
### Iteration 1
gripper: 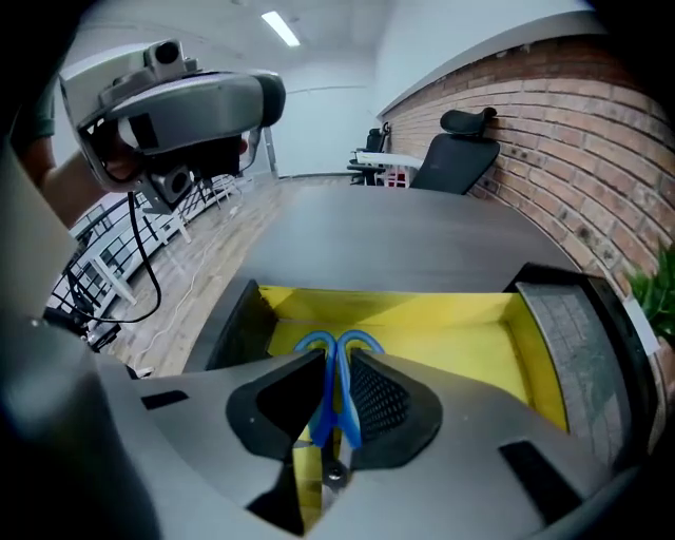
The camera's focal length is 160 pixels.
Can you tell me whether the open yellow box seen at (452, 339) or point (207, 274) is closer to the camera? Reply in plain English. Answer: The open yellow box seen at (452, 339) is closest.
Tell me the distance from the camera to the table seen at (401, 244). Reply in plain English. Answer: Approximately 22.4 cm.
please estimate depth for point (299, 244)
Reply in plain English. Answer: The camera is 23.1 cm from point (299, 244).

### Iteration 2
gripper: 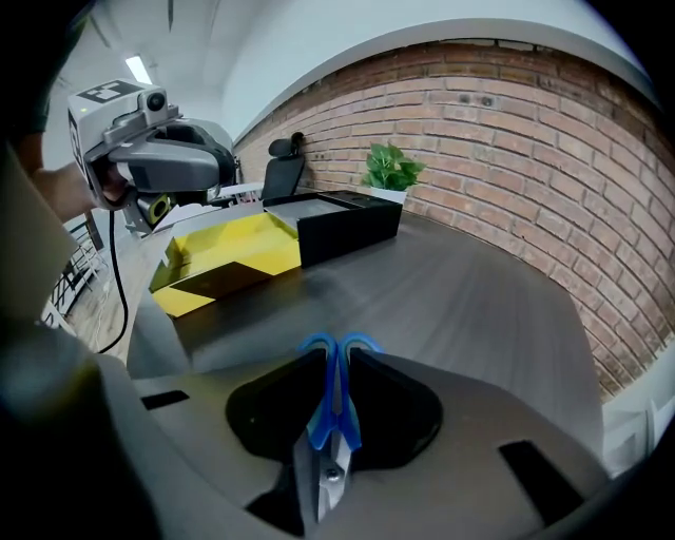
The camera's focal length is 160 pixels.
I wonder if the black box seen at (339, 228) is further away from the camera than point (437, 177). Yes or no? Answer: No.
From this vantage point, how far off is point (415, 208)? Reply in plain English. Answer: Somewhere near 55.7 cm.
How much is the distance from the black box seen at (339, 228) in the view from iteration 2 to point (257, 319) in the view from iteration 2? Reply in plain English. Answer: It's about 17.5 cm.
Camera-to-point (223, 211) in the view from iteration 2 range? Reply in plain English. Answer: It's roughly 56.2 cm from the lens.
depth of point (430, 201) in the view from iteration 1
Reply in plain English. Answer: About 35.8 cm.
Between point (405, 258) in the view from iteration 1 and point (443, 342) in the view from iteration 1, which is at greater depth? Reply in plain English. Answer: Point (405, 258) in the view from iteration 1, by depth.
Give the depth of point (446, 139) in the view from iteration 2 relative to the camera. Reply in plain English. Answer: 37.2 cm or so.
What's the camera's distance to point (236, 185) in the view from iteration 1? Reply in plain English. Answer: Estimated at 322.1 cm.
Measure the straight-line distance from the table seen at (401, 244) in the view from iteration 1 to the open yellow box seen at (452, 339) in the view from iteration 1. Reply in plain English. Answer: Around 14.9 cm.
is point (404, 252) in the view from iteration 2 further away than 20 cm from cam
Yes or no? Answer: Yes.
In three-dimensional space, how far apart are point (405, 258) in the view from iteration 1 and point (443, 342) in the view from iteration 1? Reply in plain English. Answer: About 11.6 cm.
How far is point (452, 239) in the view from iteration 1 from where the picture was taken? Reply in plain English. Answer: The camera is 23.2 cm from point (452, 239) in the view from iteration 1.
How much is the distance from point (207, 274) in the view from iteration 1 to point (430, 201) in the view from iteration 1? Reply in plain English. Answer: That's roughly 182.3 cm.
